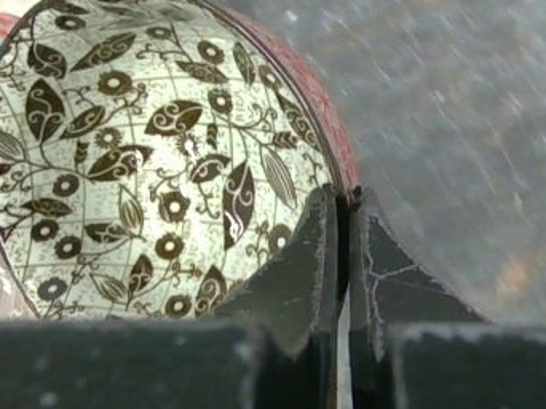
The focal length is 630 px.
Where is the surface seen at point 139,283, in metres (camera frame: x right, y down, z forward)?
(-0.038, 0.022, 0.191)

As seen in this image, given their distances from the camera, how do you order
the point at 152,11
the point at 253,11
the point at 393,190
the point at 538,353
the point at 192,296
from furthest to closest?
the point at 253,11, the point at 393,190, the point at 192,296, the point at 152,11, the point at 538,353

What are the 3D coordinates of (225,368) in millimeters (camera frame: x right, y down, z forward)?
(-2, 9, 35)

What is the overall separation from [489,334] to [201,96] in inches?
5.96

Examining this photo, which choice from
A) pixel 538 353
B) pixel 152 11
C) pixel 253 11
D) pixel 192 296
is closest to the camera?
pixel 538 353

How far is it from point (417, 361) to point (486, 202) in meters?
0.290

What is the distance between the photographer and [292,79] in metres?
0.144

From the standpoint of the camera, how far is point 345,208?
0.431 feet

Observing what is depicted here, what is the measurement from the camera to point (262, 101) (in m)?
0.168

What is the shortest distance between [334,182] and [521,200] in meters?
0.196

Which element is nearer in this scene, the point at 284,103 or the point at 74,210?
the point at 284,103

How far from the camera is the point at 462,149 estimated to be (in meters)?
0.318

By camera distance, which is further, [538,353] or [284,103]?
[284,103]

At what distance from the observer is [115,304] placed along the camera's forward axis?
19.0 cm

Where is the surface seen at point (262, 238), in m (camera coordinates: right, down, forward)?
(-0.002, 0.009, 0.180)

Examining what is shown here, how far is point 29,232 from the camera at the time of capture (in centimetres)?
19.1

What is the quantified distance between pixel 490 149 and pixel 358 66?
0.297ft

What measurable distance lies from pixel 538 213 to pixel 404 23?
134 mm

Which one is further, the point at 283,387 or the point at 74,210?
the point at 74,210

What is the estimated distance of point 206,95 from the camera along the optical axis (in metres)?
0.176

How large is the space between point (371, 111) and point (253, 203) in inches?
7.01

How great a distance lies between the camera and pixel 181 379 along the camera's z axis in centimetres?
3.5

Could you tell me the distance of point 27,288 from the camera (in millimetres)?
188
